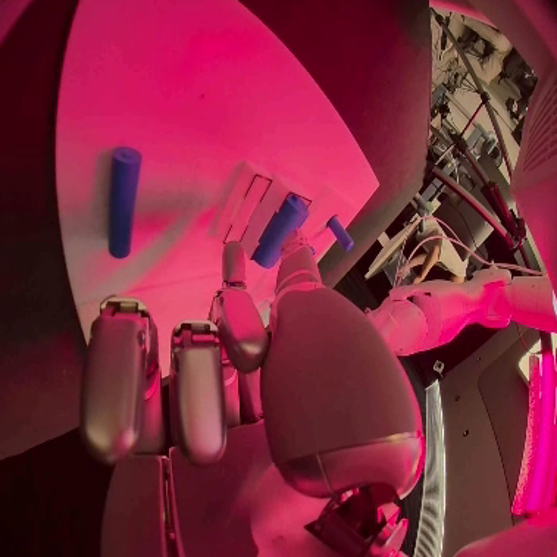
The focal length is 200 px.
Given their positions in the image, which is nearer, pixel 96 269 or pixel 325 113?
pixel 96 269

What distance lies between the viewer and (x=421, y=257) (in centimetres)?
173.0

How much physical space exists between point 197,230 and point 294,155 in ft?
0.30

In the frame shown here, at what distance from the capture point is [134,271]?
0.407 ft

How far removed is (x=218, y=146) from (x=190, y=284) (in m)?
0.11

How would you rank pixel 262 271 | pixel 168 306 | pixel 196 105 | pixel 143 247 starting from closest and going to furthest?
1. pixel 196 105
2. pixel 143 247
3. pixel 168 306
4. pixel 262 271

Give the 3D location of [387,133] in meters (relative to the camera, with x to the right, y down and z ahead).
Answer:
(0.144, -0.158, 0.219)

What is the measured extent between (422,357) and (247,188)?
11.551 ft

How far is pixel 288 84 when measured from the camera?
0.11m

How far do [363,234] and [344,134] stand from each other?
373mm

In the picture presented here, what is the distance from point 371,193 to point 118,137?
14.19 inches

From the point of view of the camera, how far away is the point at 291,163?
0.16 metres

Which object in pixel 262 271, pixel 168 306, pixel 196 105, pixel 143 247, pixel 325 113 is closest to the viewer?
pixel 196 105

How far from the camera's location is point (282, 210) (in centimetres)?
16.0

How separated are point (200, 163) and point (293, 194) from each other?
0.251 feet

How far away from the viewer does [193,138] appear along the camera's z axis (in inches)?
3.75

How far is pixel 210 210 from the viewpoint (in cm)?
14.1

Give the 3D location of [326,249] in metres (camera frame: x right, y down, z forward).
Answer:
(0.096, -0.048, 0.389)

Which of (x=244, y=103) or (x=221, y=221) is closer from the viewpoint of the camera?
(x=244, y=103)

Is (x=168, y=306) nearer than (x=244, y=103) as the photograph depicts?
No

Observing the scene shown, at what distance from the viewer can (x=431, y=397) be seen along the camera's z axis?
230.8 centimetres

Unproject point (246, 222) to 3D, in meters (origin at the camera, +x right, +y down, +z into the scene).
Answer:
(-0.026, -0.037, 0.159)

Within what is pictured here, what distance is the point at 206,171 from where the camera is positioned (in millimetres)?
116
